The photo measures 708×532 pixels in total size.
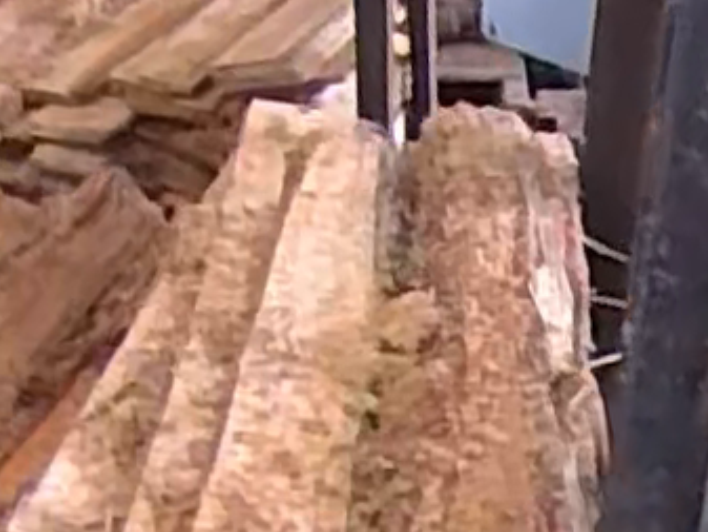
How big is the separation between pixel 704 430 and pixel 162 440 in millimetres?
295

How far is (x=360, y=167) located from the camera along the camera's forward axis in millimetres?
1046

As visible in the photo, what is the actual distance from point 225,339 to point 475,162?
23.6 centimetres

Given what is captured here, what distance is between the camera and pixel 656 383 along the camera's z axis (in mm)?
669

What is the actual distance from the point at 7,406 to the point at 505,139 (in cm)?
40.4

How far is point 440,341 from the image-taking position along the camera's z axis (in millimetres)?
839

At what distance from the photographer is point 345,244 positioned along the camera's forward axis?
961 millimetres

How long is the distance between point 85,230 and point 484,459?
1.631 ft

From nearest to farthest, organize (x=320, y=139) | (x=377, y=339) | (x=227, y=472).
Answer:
(x=227, y=472)
(x=377, y=339)
(x=320, y=139)

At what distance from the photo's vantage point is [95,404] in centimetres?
84.4

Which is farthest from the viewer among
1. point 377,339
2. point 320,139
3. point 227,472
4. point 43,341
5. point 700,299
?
point 320,139

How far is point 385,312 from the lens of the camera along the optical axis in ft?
2.897

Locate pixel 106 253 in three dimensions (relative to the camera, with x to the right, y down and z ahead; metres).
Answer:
(-0.186, -0.009, 1.136)

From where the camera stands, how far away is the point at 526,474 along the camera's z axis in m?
0.707

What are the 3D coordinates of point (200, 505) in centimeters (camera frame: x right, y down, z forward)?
(-7.6, 11.9, 74.3)

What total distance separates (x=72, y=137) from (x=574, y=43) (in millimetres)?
1384

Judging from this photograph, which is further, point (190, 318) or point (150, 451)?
point (190, 318)

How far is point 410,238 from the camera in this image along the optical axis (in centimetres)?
96.4

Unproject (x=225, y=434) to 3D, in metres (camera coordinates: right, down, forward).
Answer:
(-0.067, 0.089, 0.792)

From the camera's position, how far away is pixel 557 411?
30.70 inches

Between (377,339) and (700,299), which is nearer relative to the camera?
(700,299)

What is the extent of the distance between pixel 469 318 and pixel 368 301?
78 millimetres

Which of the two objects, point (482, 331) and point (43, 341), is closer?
point (482, 331)
